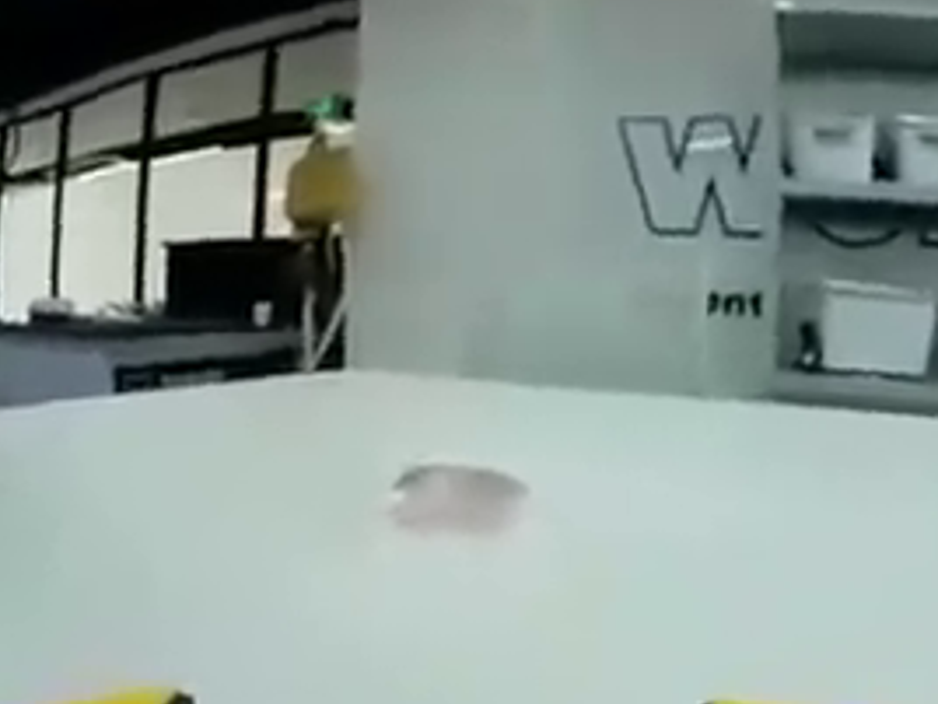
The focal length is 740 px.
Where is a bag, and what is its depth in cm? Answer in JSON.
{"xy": [460, 499], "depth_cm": 41.8}
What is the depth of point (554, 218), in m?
2.748
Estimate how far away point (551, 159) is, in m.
2.729
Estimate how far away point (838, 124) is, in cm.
193.4
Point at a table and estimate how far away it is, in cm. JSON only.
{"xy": [729, 583], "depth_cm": 32.2}
